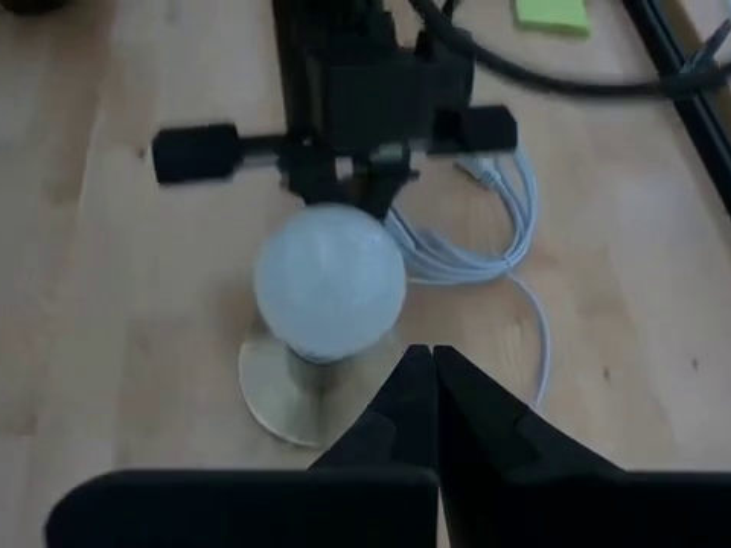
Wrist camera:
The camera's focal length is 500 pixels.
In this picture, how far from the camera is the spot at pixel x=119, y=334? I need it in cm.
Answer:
In camera coordinates, the spot at pixel x=119, y=334 has a depth of 31.5 centimeters.
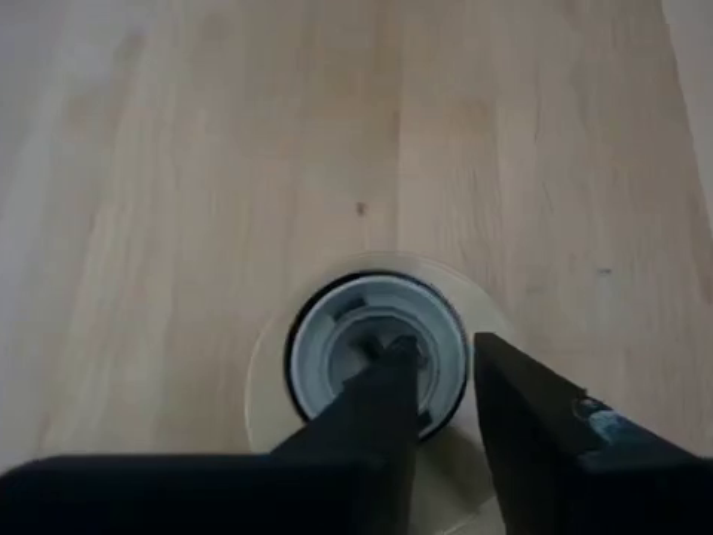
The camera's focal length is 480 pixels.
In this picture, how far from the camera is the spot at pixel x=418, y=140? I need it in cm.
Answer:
In camera coordinates, the spot at pixel x=418, y=140 has a depth of 20.9 centimeters.
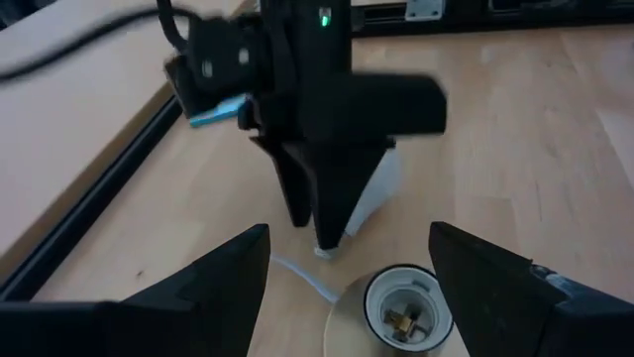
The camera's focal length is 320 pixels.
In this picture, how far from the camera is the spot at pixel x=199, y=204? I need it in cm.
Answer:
In camera coordinates, the spot at pixel x=199, y=204 has a depth of 30.9 centimeters.
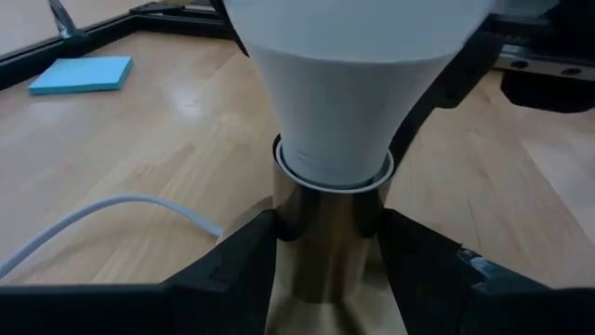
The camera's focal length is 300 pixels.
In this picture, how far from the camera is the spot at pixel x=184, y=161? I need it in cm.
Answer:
In camera coordinates, the spot at pixel x=184, y=161 has a depth of 20.9 centimeters.
